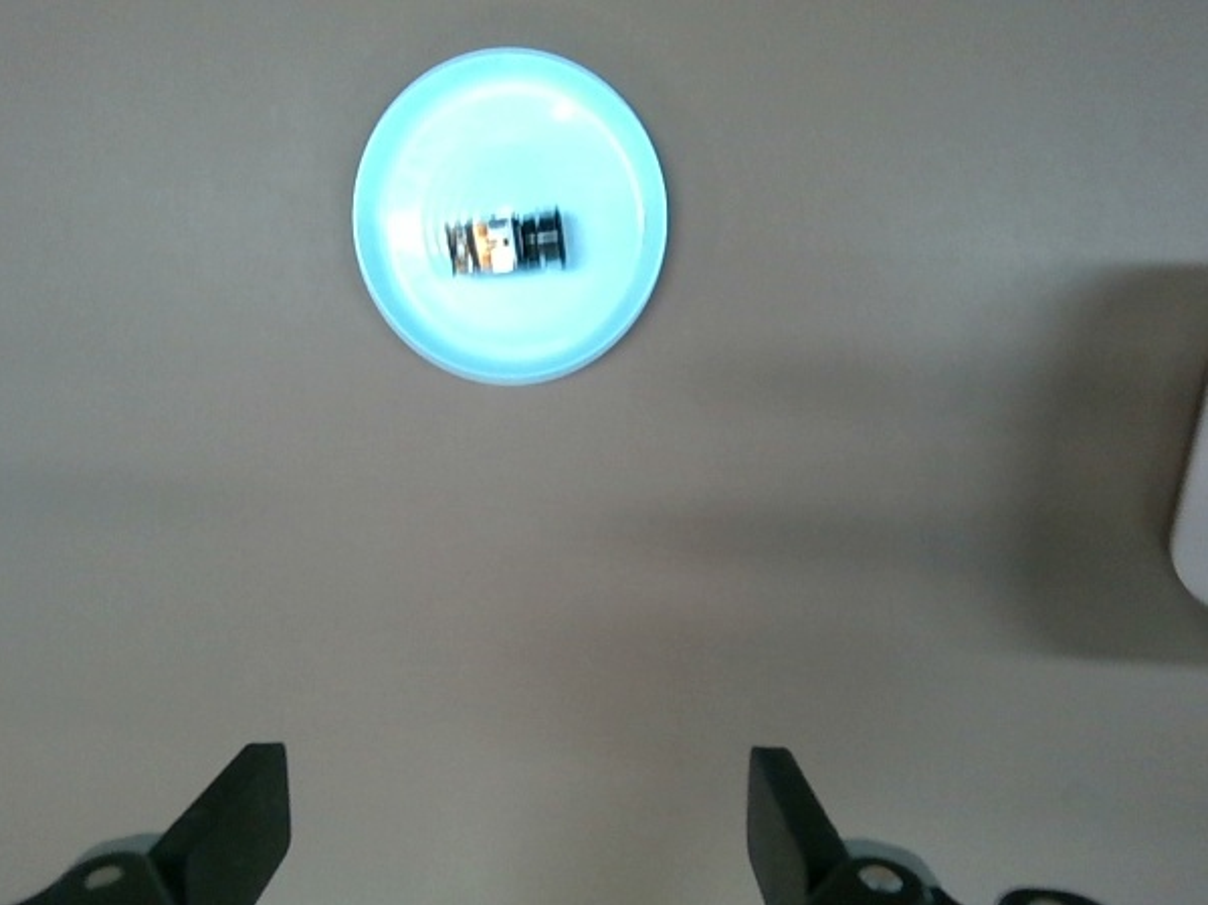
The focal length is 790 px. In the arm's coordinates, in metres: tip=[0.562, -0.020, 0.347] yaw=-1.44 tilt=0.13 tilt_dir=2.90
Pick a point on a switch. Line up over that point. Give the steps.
Switch: at (499, 243)
Where the gripper would land: (577, 476)
Error right in the image ≈ -0.040 m
Error up in the image ≈ 0.142 m
Image right, in the arm's axes = (cos(yaw), sin(yaw)) = (cos(-1.44), sin(-1.44)) = (0.130, -0.991)
Image up, in the arm's axes = (-sin(yaw), cos(yaw)) = (0.991, 0.130)
Move = error right · image right + error up · image up = -0.040 · (0.130, -0.991) + 0.142 · (0.991, 0.130) = (0.136, 0.058) m
Goal = tip + move = (0.562, -0.020) + (0.136, 0.058) = (0.698, 0.038) m
Distance to move = √(0.136² + 0.058²) = 0.148 m
Already lined up (within 0.02 m)? 0.148 ≥ 0.02, so no
